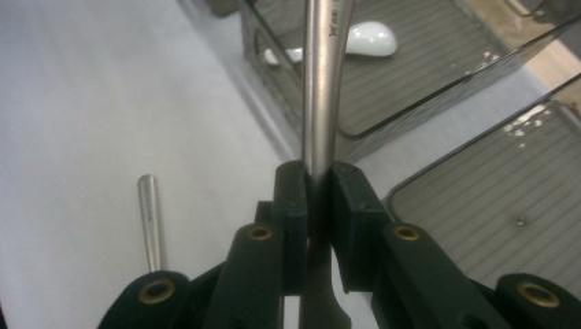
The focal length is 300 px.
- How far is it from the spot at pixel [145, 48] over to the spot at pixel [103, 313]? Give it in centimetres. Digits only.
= 23
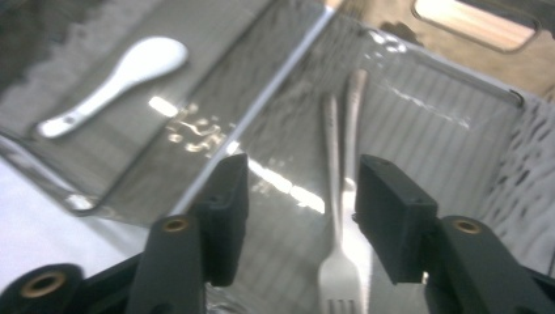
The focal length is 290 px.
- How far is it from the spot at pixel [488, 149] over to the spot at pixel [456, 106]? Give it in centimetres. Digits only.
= 4
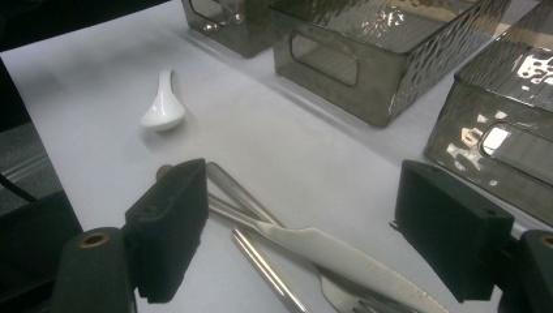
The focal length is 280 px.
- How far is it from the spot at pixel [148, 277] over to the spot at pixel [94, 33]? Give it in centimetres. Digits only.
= 50
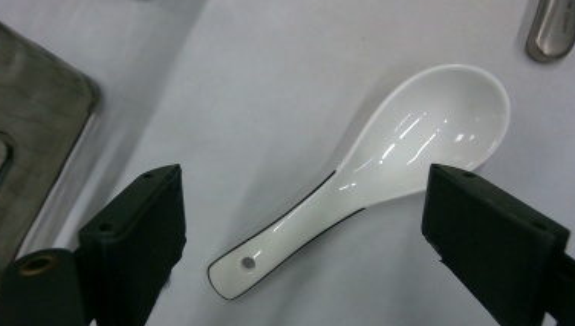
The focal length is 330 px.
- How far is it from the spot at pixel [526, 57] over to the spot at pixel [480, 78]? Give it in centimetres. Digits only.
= 4
